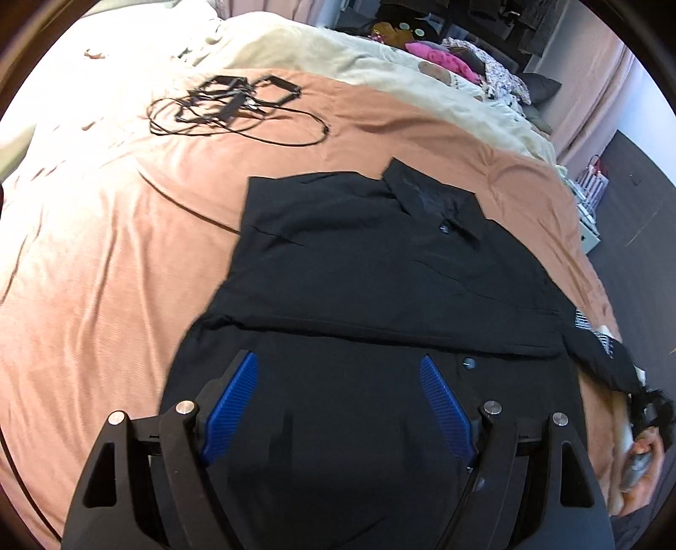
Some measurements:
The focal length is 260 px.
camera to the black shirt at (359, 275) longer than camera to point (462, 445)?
yes

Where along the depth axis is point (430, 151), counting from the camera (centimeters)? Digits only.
49.4

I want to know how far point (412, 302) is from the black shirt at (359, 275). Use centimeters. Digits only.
5.3

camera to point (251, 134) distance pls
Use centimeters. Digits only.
38.3

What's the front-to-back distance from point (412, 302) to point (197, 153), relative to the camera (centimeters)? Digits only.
10.2

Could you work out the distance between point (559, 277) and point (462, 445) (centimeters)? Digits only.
50.9

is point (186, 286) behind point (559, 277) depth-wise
no

